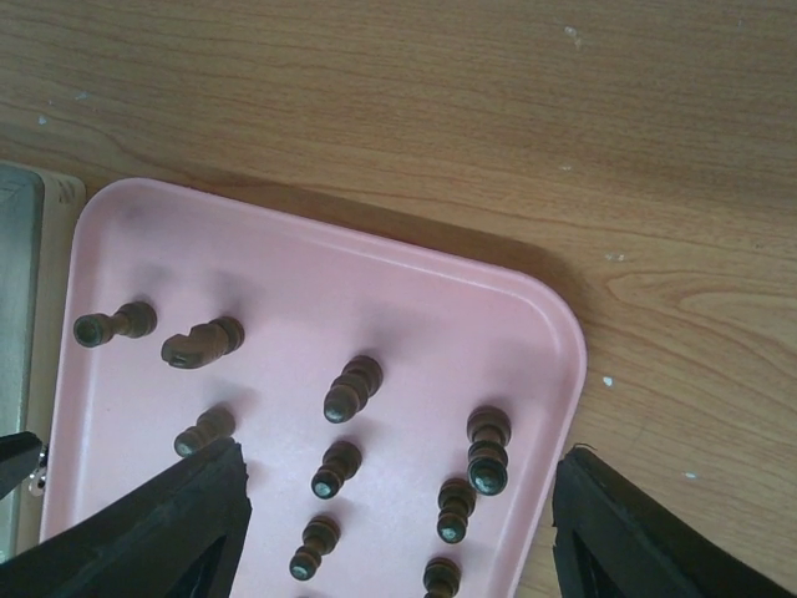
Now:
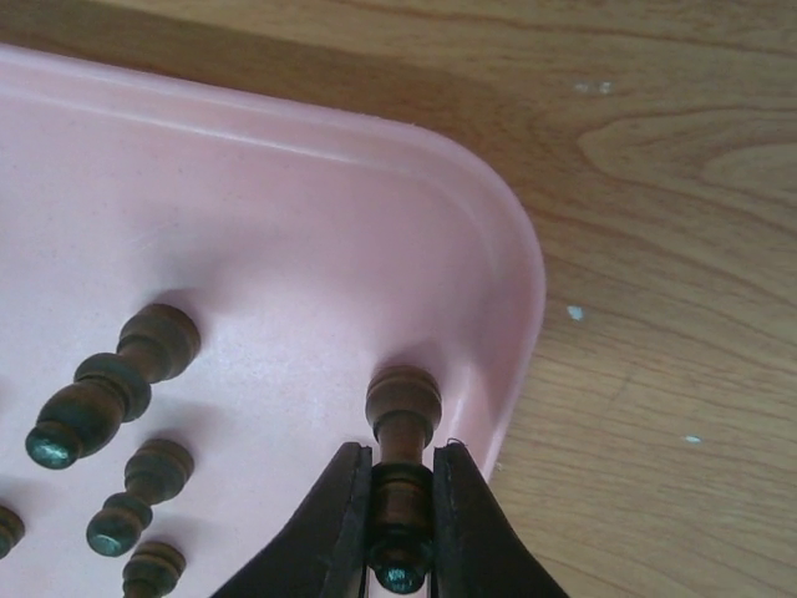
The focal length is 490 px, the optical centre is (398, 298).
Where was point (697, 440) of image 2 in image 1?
[694, 476]
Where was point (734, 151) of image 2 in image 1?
[696, 294]
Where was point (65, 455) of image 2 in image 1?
[339, 417]
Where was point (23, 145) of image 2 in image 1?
[312, 266]
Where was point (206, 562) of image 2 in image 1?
[354, 536]
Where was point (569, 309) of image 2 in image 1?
[604, 379]
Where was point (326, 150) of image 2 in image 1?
[470, 279]
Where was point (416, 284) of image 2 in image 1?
[513, 356]
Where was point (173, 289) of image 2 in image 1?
[373, 348]
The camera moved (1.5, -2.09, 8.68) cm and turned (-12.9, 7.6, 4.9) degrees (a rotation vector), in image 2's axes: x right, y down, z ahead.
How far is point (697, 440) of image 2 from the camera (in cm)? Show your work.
Same point in image 1: (694, 476)
Lens distortion: small
With the camera's turn undone = (694, 476) rotated by (12.9, -7.6, -4.9) degrees = (608, 331)
Parallax in y = 331 - 440 = -109 px
Pixels from centre = 331 - 298 = 33 px
Depth = (focal length * move down - pixels from centre * move ahead) / parallax = (490 * (-2.09) - 33 * 8.68) / (-109) = (-1024.1 - 286.44) / (-109) = -1310.54 / (-109) = 12.0 cm
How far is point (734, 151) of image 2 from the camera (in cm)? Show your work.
Same point in image 1: (696, 294)
Lens distortion: small
With the camera's turn undone = (696, 294) rotated by (12.9, -7.6, -4.9) degrees = (615, 163)
Parallax in x = 615 - 734 = -119 px
Pixels from centre = 615 - 398 = 217 px
Depth = (focal length * move right - pixels from centre * move ahead) / parallax = (490 * 1.5 - 217 * 8.68) / (-119) = (735 - 1883.56) / (-119) = -1148.56 / (-119) = 9.7 cm
